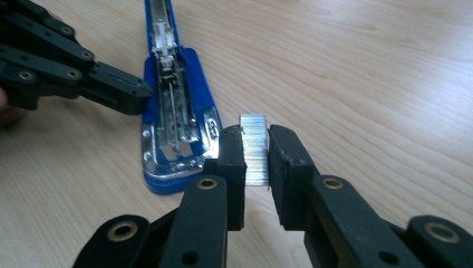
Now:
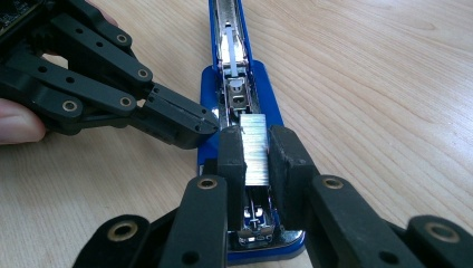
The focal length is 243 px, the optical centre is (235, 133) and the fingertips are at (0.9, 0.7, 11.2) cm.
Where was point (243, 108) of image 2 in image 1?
[172, 77]
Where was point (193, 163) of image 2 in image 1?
[138, 128]
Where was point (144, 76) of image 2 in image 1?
[87, 56]
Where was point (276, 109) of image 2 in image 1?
[203, 81]
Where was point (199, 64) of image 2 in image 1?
[143, 57]
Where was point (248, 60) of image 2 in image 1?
[176, 44]
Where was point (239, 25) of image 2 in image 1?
[169, 19]
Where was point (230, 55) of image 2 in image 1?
[162, 42]
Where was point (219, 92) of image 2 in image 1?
[156, 72]
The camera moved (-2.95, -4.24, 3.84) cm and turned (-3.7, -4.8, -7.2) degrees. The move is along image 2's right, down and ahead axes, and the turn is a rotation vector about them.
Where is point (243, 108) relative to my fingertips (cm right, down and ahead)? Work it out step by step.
In image 1: (172, 77)
Lens distortion: small
Corrected for the turn = (172, 77) rotated by (3.7, 4.8, 7.2) degrees = (201, 55)
Shift in y = 55 - 108 = -53 px
Pixels from centre = 55 - 133 = -78 px
Depth = (focal length * move down - pixels from centre * move ahead) / shift = (243 * (-4.24) - (-78) * 3.84) / (-53) = (-1030.32 - (-299.52)) / (-53) = -730.8 / (-53) = 13.8 cm
Right of the camera = (x - centre x) * depth / focal length = (243 - 235) * 13.8 / 243 = 0.5 cm
Down from the camera = (y - centre y) * depth / focal length = (108 - 133) * 13.8 / 243 = -1.4 cm
From the fingertips = (right, down, depth) - fingertips = (0.5, -1.4, 13.8) - (0.9, 0.7, 11.2) = (-0.4, -2.1, 2.6) cm
Is that point where the fingertips would close? no
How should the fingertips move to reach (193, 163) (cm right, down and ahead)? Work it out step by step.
In image 1: (138, 128)
Lens distortion: small
Corrected for the turn = (138, 128) rotated by (3.7, 4.8, 7.2) degrees = (163, 102)
Shift in y = 102 - 163 = -61 px
Pixels from centre = 102 - 133 = -31 px
Depth = (focal length * move down - pixels from centre * move ahead) / shift = (243 * (-4.24) - (-31) * 3.84) / (-61) = (-1030.32 - (-119.04)) / (-61) = -911.28 / (-61) = 14.9 cm
Right of the camera = (x - centre x) * depth / focal length = (193 - 235) * 14.9 / 243 = -2.6 cm
Down from the camera = (y - centre y) * depth / focal length = (163 - 133) * 14.9 / 243 = 1.8 cm
From the fingertips = (right, down, depth) - fingertips = (-2.6, 1.8, 14.9) - (0.9, 0.7, 11.2) = (-3.5, 1.1, 3.7) cm
Is that point where the fingertips would close? no
